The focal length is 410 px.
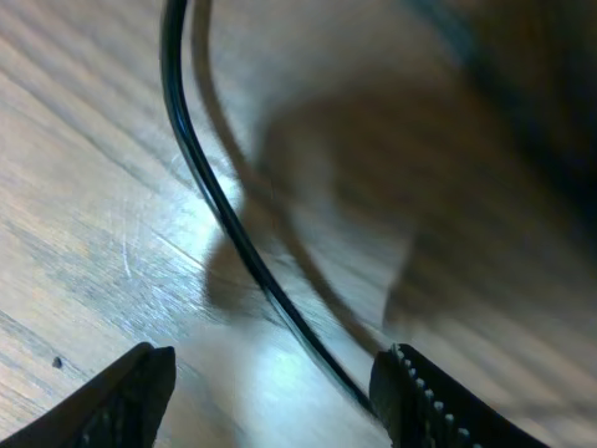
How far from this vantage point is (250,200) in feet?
0.33

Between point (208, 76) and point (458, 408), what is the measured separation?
0.08 meters

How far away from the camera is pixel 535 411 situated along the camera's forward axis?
0.365 ft

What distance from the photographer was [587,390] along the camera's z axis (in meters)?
0.11

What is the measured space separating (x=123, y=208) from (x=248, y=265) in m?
0.04

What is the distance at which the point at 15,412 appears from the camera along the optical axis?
0.463 feet

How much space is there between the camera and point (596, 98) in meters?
0.08

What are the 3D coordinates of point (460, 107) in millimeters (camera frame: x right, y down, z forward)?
(34, -25, 88)

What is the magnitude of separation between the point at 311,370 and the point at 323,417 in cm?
1.7

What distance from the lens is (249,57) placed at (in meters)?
0.09

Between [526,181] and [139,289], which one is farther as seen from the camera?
[139,289]

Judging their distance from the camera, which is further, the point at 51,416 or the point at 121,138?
the point at 121,138

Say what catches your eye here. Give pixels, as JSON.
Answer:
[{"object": "black cable", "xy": [234, 237]}]

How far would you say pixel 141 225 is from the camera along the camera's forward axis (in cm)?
10.8

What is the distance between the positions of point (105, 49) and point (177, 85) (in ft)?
0.06

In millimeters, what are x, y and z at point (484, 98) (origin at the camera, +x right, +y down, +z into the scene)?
(39, -26, 87)

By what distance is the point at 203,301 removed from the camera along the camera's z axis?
0.11 m
